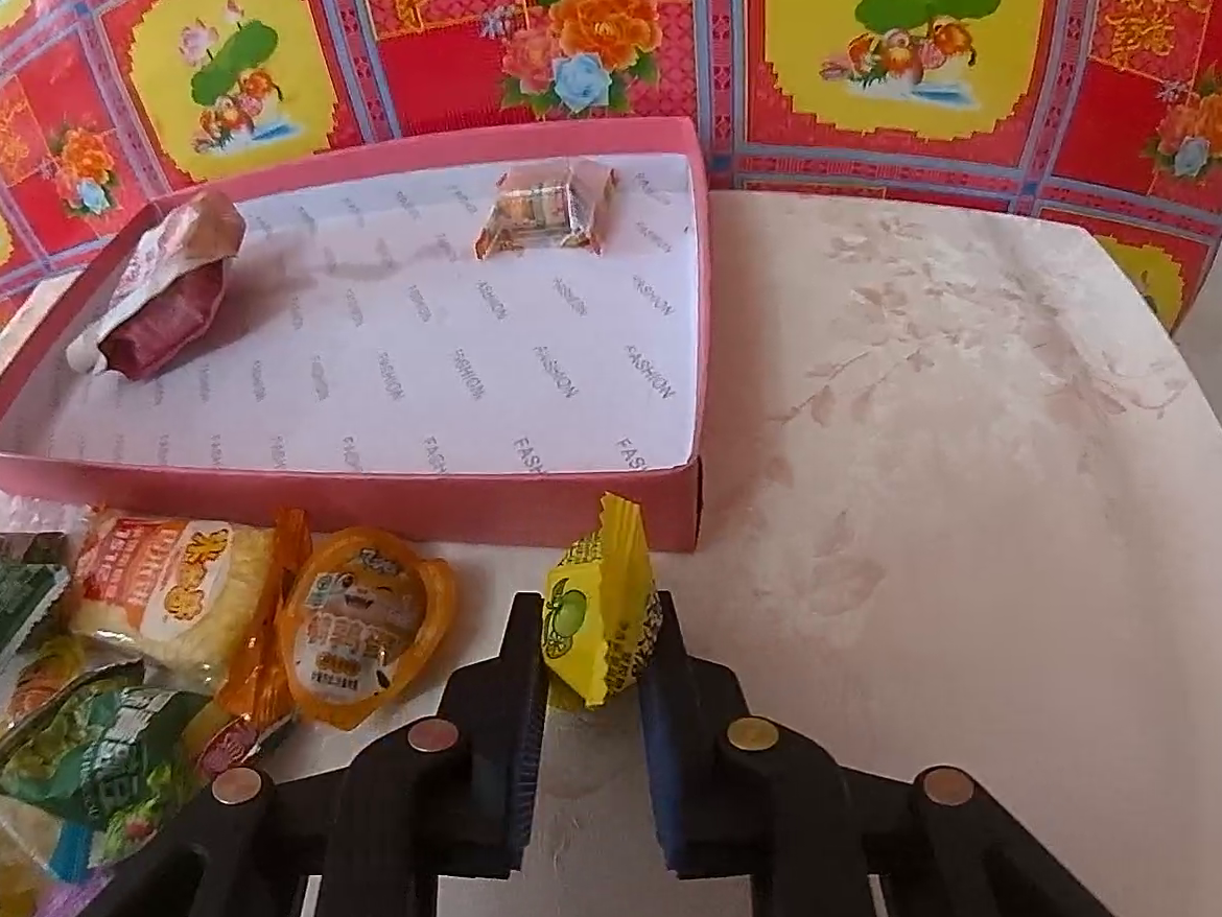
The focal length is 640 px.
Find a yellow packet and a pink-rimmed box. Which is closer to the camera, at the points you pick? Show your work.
Yellow packet: pixel (597, 591), depth ≈ 9.4 cm
Pink-rimmed box: pixel (372, 374), depth ≈ 19.4 cm
Compare the depths: 9.4 < 19.4
Answer: yellow packet
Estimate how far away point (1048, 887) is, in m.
0.04
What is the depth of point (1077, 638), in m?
0.11
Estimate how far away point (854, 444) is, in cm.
15.7
